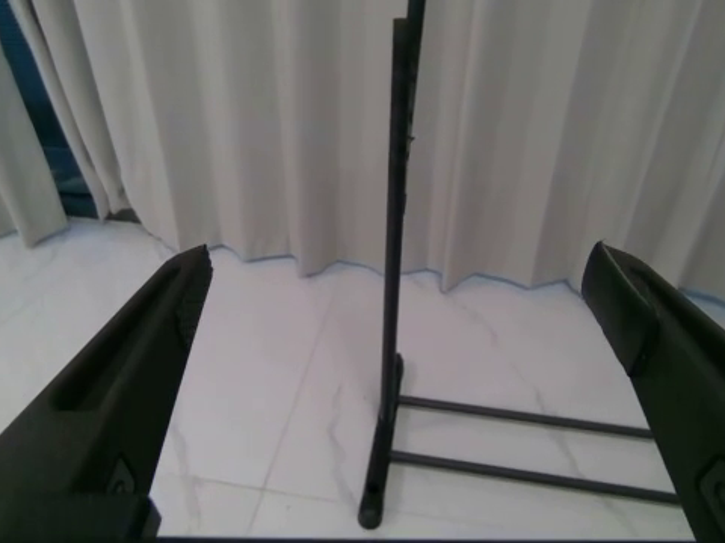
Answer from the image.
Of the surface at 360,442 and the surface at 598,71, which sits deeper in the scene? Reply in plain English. That's the surface at 598,71.
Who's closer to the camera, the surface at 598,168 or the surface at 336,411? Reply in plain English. Looks like the surface at 336,411.
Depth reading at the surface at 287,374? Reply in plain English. 43.9 in, roughly.
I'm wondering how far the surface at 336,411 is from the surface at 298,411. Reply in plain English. Somewhere around 3.1 in.
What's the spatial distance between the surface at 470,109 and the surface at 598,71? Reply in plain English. ~11.6 in
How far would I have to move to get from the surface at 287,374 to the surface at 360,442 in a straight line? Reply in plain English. Just about 9.7 in.
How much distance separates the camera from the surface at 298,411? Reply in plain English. I'd say 40.4 in.
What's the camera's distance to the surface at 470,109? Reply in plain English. It's 46.2 in away.
